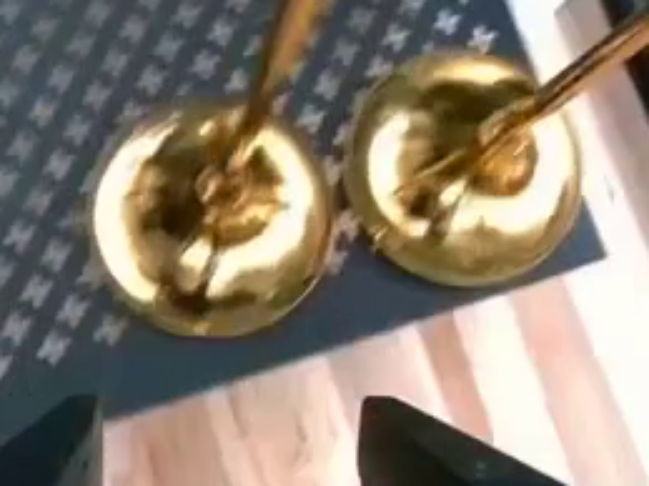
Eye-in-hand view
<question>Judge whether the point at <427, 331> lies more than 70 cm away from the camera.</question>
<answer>No.</answer>
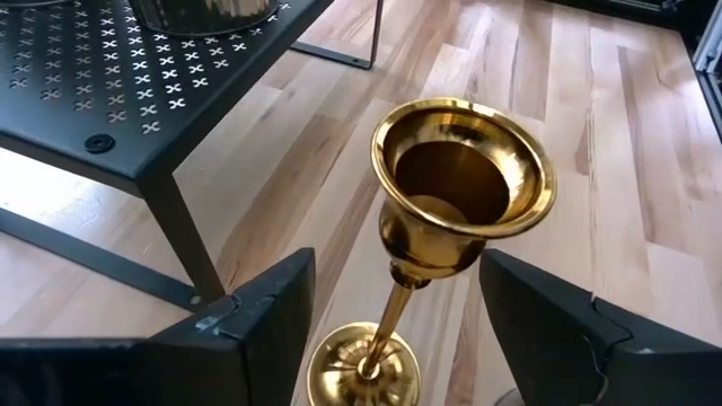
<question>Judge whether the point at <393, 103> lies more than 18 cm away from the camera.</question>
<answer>Yes.</answer>
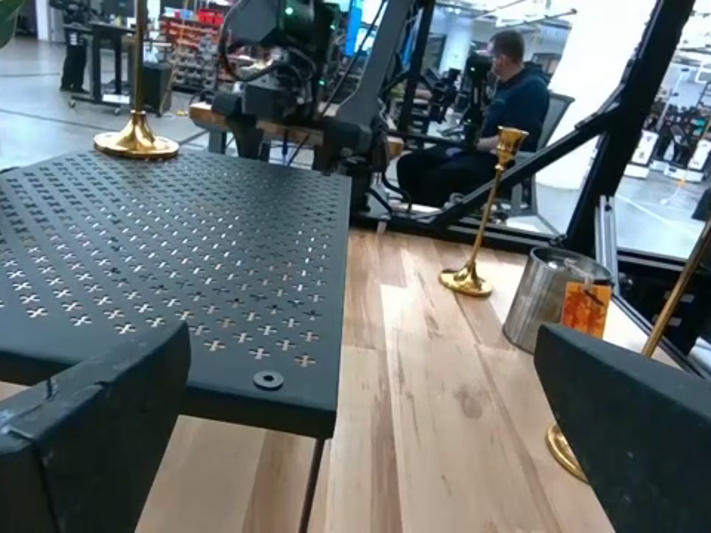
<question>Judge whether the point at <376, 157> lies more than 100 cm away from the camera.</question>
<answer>No.</answer>
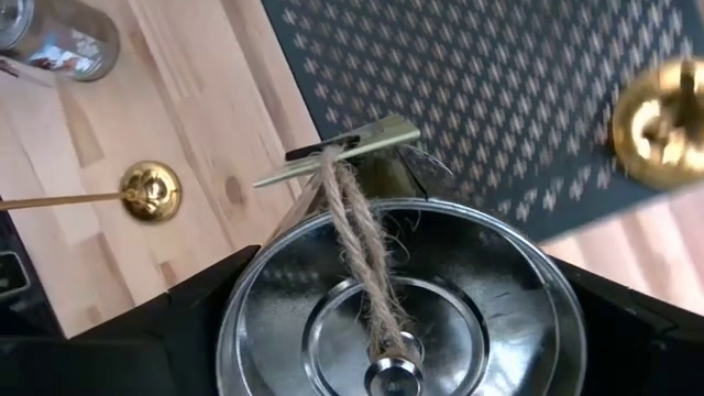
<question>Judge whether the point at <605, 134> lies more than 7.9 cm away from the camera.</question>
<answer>Yes.</answer>
